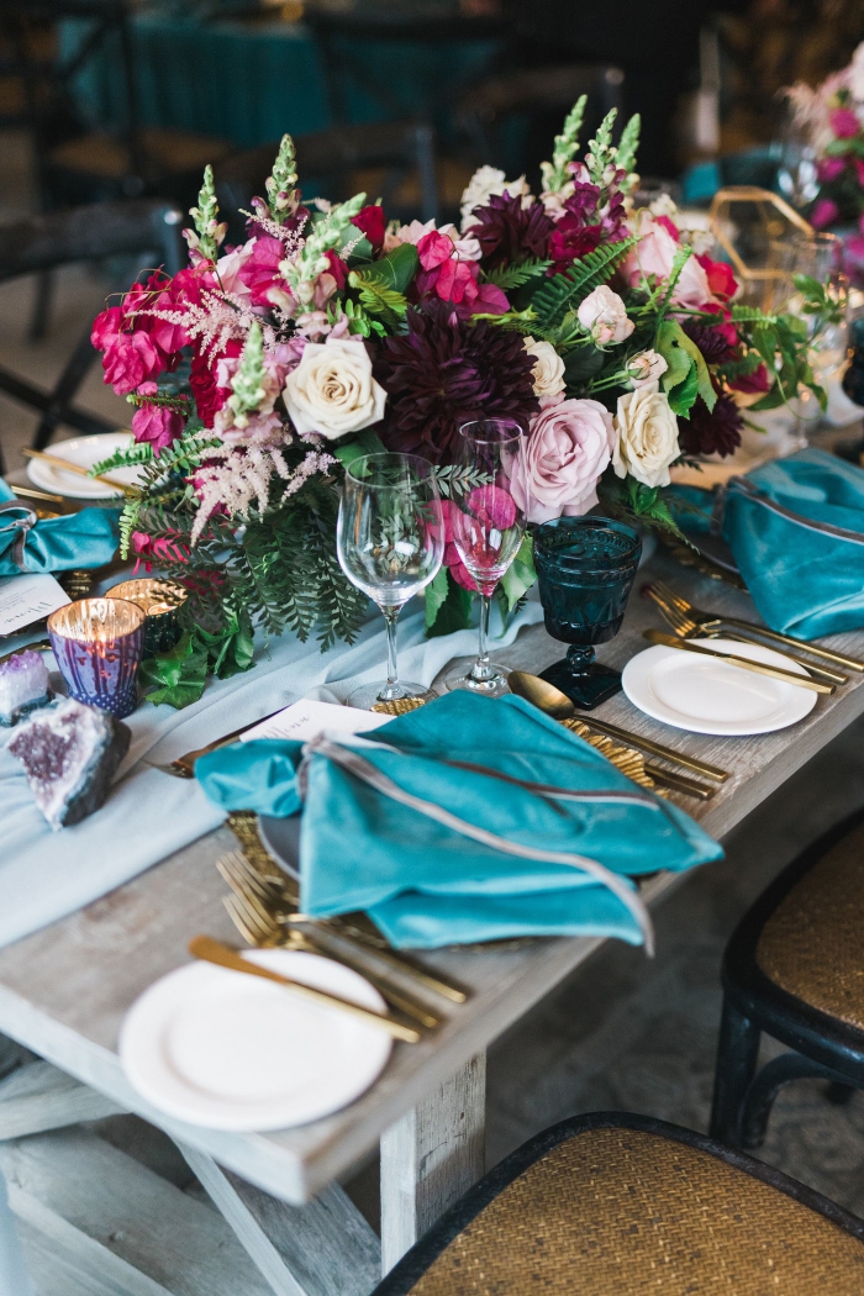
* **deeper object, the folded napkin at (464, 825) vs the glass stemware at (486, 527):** glass stemware
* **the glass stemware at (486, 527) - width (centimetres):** 5.1
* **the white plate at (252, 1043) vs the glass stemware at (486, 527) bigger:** glass stemware
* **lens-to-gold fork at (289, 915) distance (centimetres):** 118.2
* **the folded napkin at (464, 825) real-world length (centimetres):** 32.8
